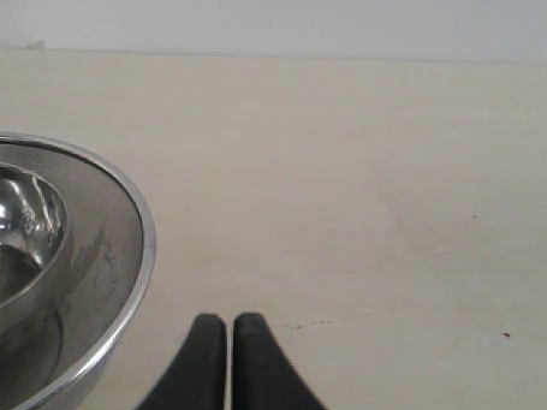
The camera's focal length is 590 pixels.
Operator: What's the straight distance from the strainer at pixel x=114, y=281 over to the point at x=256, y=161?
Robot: 20.3 cm.
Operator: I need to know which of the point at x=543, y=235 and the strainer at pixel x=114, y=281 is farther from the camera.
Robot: The point at x=543, y=235.
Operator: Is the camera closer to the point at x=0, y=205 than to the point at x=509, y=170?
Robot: Yes.
